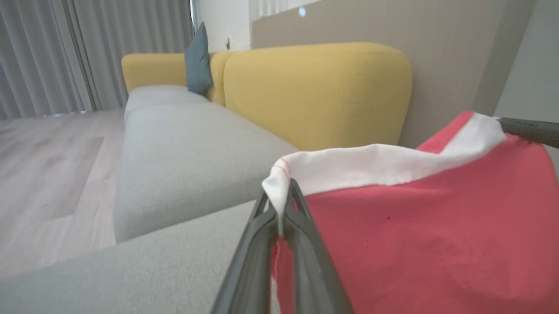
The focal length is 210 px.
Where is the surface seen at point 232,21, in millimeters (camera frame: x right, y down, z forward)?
(-418, -1292, 1867)

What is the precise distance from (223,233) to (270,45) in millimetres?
1438

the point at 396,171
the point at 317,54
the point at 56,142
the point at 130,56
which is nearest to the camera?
the point at 396,171

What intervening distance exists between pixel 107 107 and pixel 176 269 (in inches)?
139.68

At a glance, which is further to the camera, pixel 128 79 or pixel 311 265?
pixel 128 79

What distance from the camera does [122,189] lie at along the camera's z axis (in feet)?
1.68

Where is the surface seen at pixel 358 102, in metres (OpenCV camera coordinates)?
(0.223, -0.181, 0.601)

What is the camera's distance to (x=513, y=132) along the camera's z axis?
18.8 cm

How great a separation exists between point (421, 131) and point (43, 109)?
3.89 meters

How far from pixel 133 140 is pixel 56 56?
2921 mm

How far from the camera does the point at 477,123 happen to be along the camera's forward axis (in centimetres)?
16.5

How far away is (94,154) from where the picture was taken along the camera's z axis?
1.50 m

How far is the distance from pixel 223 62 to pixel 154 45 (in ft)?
7.14

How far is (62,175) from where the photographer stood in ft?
4.01

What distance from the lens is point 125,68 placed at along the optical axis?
7.158 ft

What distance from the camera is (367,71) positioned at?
58.0 centimetres

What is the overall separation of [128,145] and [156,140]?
0.376 feet

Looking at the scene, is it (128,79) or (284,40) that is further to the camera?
(128,79)

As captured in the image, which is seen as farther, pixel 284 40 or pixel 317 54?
pixel 284 40

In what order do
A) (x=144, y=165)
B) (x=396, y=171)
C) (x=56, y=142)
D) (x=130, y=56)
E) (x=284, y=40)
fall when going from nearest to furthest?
(x=396, y=171) < (x=144, y=165) < (x=284, y=40) < (x=56, y=142) < (x=130, y=56)

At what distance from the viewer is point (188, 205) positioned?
49.2 cm

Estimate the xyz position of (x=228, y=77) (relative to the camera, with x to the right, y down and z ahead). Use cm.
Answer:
(-32.6, -57.0, 136.2)

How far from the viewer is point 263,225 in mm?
75
